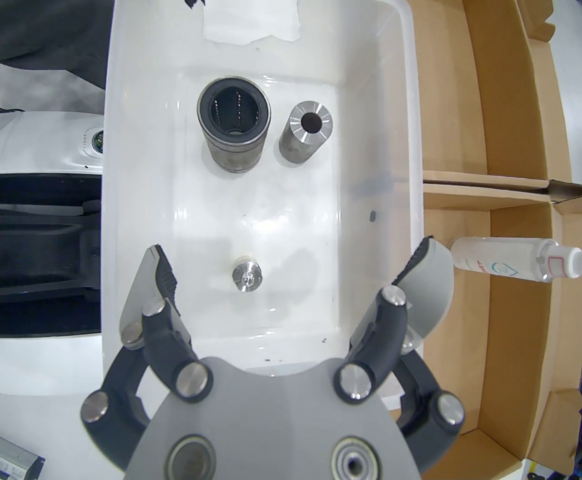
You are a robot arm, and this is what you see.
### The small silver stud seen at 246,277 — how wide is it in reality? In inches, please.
0.9 inches

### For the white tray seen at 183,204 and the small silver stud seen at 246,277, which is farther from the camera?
the white tray

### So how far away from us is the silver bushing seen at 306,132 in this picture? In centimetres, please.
19.0 centimetres

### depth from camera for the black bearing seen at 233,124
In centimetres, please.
18.7 centimetres

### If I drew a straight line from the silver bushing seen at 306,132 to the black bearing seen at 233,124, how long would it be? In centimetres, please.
6.4 centimetres

